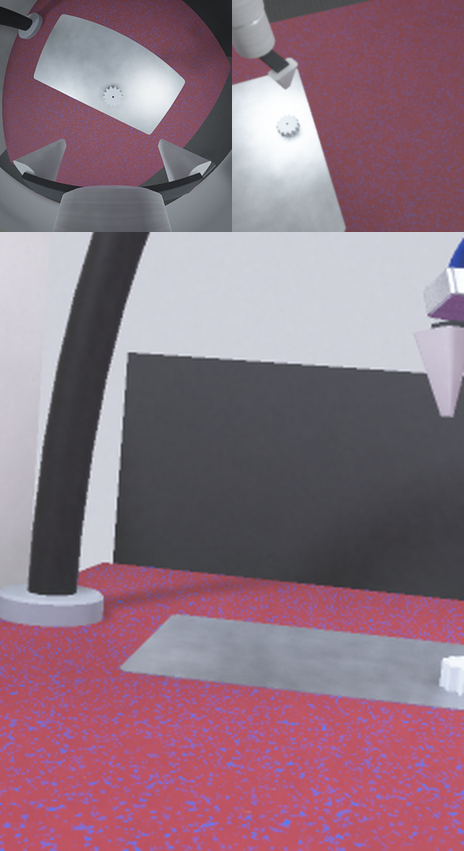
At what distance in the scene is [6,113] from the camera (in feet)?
0.880

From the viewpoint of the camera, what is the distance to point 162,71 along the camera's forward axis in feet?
0.810

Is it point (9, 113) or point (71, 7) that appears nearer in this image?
point (71, 7)

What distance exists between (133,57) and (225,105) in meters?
2.277

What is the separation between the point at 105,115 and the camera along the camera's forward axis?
0.962 ft

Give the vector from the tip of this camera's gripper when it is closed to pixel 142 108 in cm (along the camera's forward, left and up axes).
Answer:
(18.7, -7.8, 5.0)

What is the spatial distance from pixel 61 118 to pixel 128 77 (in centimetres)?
23.1

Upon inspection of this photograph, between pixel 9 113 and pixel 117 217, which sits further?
pixel 9 113

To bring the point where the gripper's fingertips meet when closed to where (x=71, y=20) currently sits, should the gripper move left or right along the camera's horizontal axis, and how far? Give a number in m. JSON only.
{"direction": "left", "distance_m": 0.111}

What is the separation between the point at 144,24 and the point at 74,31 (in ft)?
0.602

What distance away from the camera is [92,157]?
360 mm

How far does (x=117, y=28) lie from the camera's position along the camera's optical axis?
19.7 centimetres

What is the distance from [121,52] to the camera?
0.225 metres

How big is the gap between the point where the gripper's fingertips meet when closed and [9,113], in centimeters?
47.1

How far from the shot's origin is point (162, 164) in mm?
403

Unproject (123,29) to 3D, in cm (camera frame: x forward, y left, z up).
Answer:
(19.9, -1.9, 21.8)

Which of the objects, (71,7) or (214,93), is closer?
(71,7)

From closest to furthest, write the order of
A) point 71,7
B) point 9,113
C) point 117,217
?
1. point 117,217
2. point 71,7
3. point 9,113

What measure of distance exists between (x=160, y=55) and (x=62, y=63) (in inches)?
10.28

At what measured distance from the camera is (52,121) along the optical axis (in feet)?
0.963

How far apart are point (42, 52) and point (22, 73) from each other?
4.11 inches

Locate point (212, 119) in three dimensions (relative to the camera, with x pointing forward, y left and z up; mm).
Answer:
(1289, -1688, -63)

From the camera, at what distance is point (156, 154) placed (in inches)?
14.58

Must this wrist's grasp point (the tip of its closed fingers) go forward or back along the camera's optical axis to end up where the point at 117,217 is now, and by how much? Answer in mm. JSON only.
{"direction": "back", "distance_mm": 80}

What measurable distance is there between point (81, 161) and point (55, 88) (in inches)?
11.21

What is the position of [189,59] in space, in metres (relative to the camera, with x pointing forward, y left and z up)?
(0.231, -0.224, 0.171)

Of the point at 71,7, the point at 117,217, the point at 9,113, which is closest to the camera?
the point at 117,217
